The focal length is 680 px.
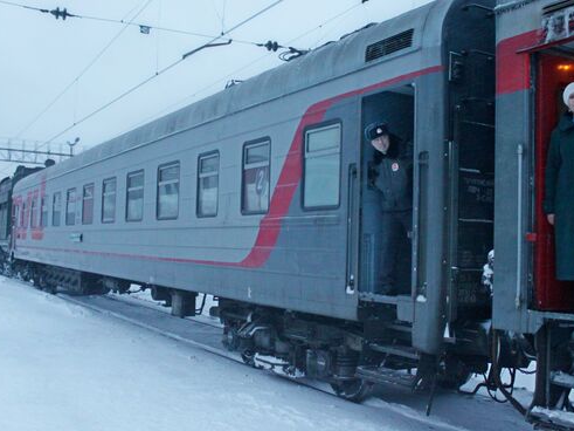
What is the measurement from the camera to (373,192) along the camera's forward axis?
21.2ft

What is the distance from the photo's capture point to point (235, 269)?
8.44m

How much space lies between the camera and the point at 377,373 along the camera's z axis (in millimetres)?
6231

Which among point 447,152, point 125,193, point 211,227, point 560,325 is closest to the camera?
point 560,325

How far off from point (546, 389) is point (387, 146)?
2.59 metres

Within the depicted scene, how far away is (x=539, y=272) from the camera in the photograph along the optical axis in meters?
4.74

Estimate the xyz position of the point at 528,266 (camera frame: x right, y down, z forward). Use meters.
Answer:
(1.70, 0.36, 4.74)

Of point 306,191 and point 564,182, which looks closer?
point 564,182

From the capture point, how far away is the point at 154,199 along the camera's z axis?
432 inches

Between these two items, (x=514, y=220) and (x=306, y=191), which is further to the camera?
(x=306, y=191)

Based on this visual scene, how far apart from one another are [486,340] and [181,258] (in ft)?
18.1

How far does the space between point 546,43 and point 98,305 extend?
14910 millimetres

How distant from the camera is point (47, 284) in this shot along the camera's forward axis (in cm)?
2079

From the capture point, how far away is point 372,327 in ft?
21.1

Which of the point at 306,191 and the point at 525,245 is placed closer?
the point at 525,245

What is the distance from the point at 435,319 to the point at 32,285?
19.5 m

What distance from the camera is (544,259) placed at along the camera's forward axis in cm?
477

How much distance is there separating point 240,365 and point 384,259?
3.51 meters

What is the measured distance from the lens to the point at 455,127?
5.56 metres

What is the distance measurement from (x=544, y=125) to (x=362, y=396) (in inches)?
142

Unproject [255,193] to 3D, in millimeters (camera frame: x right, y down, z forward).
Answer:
(-375, -258, 8177)

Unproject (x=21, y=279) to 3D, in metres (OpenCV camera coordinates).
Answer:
(-9.27, 2.23, 24.30)

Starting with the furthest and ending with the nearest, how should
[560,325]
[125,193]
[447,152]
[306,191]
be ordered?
[125,193], [306,191], [447,152], [560,325]
